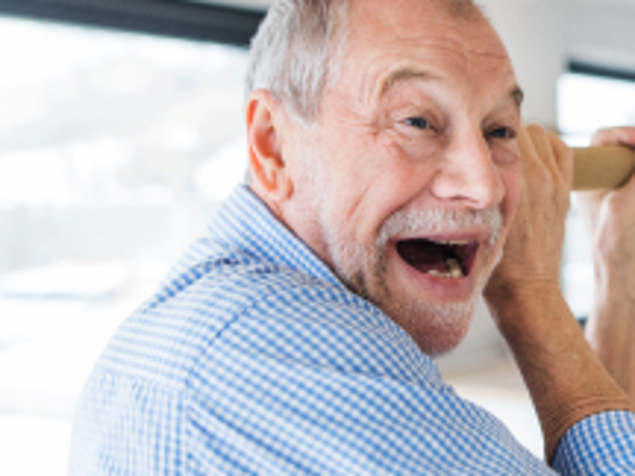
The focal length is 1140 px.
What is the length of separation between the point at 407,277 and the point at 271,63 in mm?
188

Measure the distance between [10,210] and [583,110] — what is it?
2914 millimetres

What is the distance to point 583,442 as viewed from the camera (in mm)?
752

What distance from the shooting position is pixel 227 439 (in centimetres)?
66

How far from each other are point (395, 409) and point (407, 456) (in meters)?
0.03

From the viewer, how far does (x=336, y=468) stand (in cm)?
65

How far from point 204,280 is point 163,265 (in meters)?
3.18

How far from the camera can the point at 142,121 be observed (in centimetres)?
378

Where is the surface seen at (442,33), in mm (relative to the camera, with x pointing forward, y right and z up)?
(784, 86, 141)

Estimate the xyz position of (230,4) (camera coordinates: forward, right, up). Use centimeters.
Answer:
(385, -27, 77)

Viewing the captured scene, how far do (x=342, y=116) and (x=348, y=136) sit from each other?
15 mm

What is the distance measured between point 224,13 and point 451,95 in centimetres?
317

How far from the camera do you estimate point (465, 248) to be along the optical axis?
83 centimetres

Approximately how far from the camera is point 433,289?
80 cm

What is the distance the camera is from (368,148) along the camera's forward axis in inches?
30.7

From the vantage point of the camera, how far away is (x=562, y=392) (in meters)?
0.79

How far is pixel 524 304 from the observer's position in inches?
32.4

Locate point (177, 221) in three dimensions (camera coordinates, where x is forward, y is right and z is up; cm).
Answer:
(391, -44, 5)
